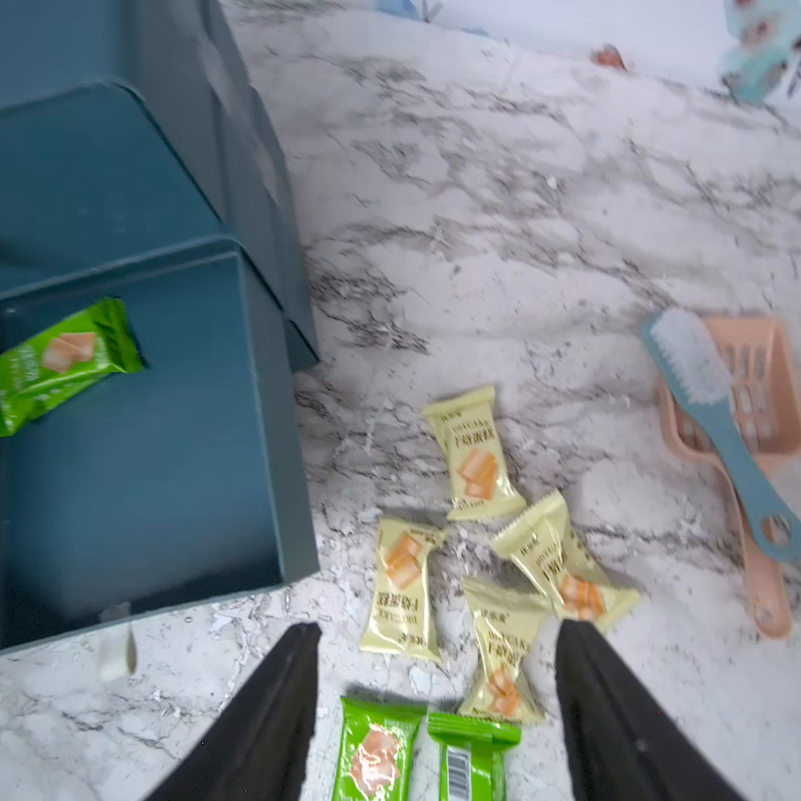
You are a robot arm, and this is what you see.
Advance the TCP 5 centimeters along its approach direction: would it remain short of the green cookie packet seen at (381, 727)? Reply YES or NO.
YES
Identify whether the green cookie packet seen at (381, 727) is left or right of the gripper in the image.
I'm going with left.
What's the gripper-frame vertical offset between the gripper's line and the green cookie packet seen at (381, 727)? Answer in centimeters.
A correction of 19.3 centimeters down.
